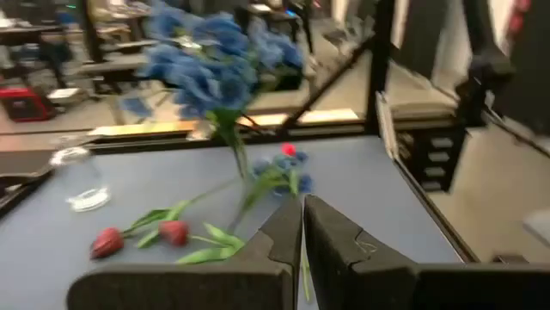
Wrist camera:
nearer the camera? the spot at pixel 92,46 or the spot at pixel 186,189
spot at pixel 186,189
Looking at this photo, what's the depth of the spot at pixel 64,55 (m)? Digits only.
3.83
the spot at pixel 306,182 further from lens than the spot at pixel 88,123
No.
Would the spot at pixel 447,18 be more than 1 meter from the camera in this shot?
Yes.
Depth to the spot at pixel 24,128, please. (in m) Digits only.
3.10
Find the distance between the spot at pixel 24,128 and the spot at pixel 92,46. (in m) Digits only.
3.13
